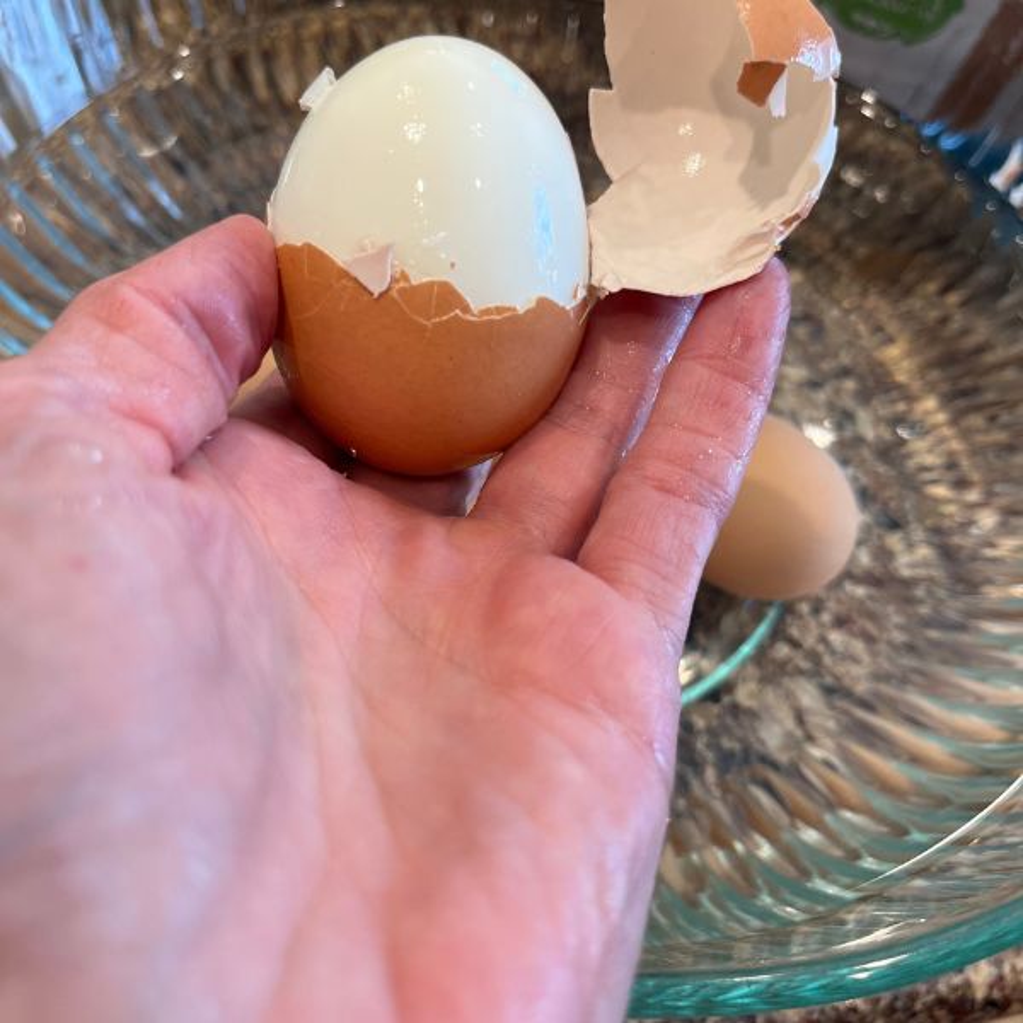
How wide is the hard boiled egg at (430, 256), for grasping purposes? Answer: ~0.040 m
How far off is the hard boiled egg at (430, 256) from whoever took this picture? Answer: ~0.207 m
